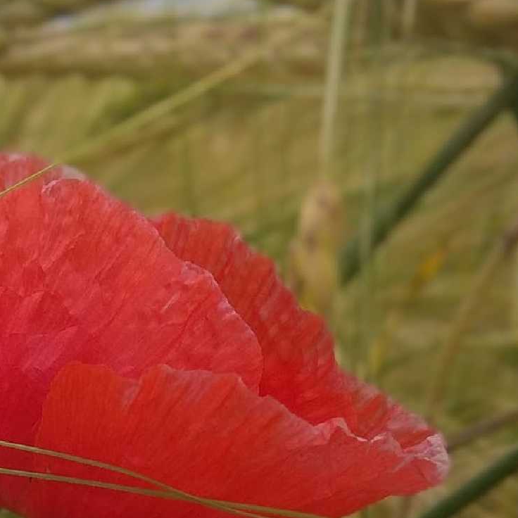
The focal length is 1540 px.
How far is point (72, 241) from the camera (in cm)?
12.3
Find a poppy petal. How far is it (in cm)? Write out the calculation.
Pixel: (201, 462)
Edges: (7, 481), (442, 470)
Span in the image = sqrt((442 - 7)^2 + (481 - 470)^2) = 435 px
True span ≈ 3.3 cm
Depth = focal length * true span / span in the image = 1540 * 3.3 / 435 = 11.7 cm
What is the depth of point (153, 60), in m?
0.23
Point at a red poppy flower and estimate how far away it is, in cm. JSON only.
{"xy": [91, 358], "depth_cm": 12.5}
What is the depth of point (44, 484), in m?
0.13
